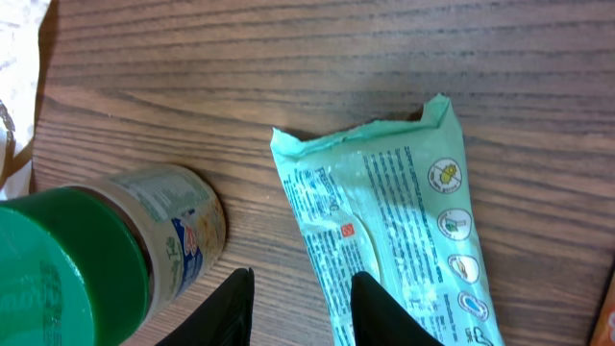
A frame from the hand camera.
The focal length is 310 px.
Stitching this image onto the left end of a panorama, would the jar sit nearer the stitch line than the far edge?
no

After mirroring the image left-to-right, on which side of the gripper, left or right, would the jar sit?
right

